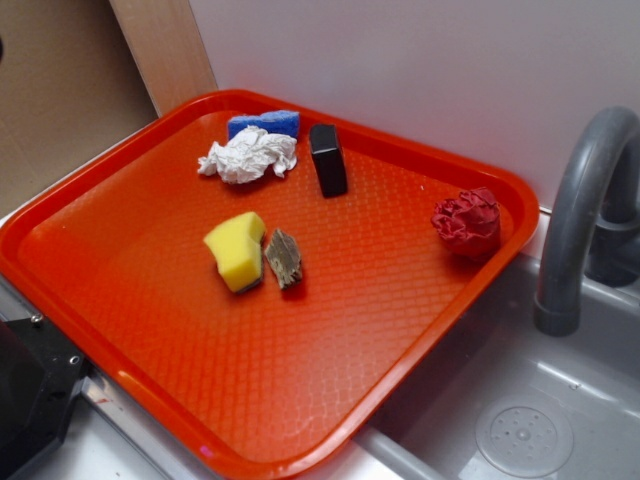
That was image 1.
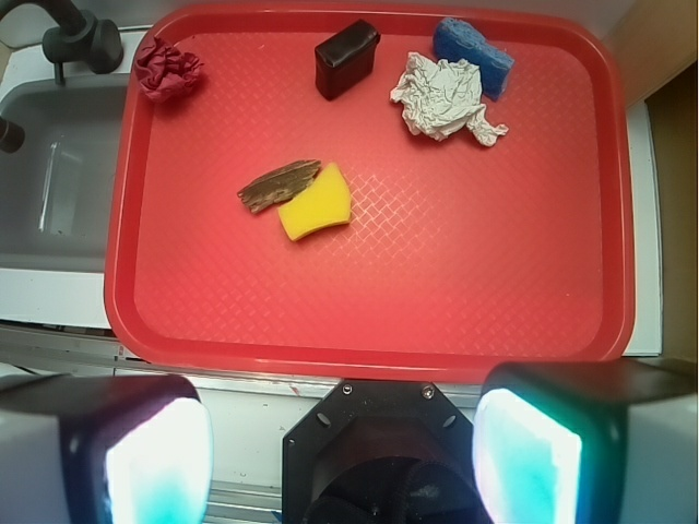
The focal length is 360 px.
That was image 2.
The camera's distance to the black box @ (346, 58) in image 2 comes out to 10 in.
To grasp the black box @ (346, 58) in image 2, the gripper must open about 2 in.
